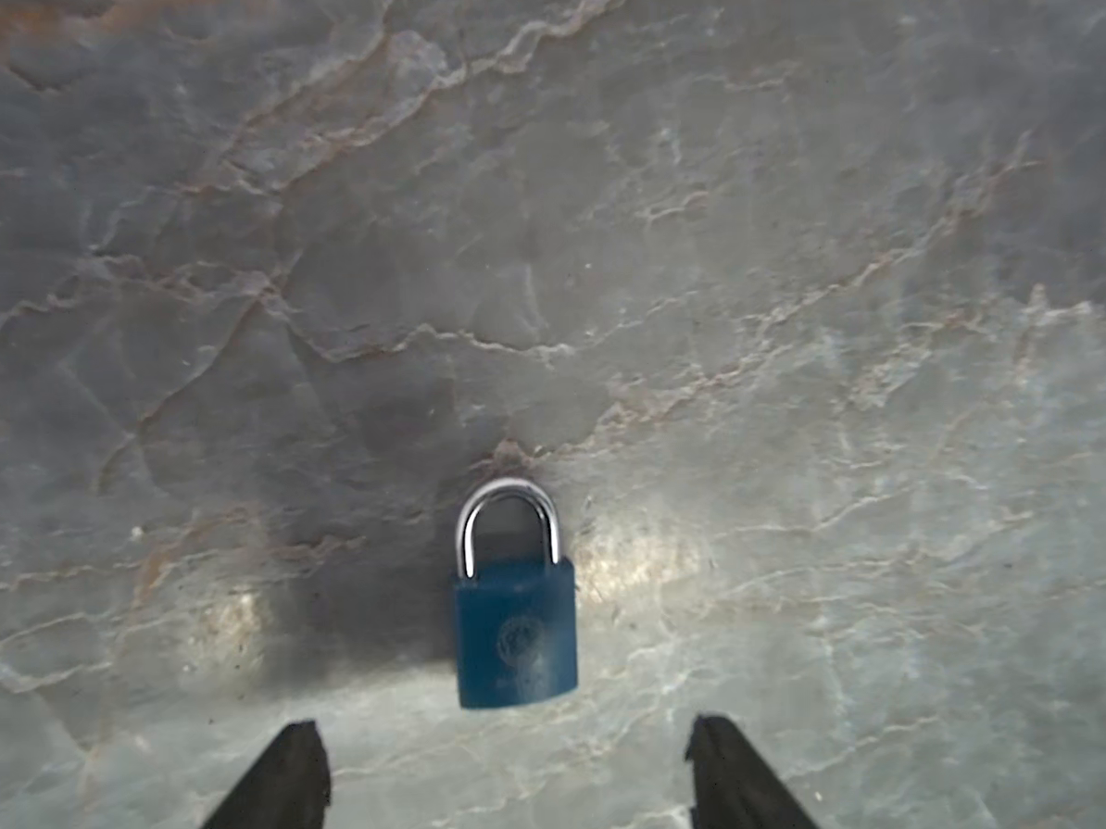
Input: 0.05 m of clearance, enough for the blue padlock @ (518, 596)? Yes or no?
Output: yes
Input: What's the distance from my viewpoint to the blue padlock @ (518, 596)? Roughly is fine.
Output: 12 cm
